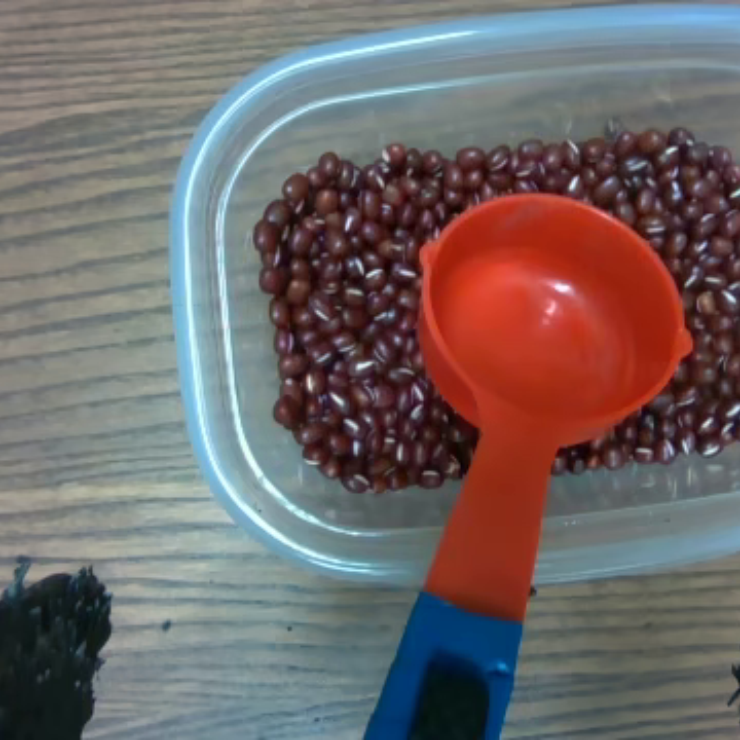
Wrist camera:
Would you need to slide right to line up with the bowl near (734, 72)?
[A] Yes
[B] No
A

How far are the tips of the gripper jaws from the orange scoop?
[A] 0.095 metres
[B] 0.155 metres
A

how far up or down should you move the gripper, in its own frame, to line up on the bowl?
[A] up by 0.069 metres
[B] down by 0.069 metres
A

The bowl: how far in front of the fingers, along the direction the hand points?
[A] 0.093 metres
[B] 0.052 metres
A

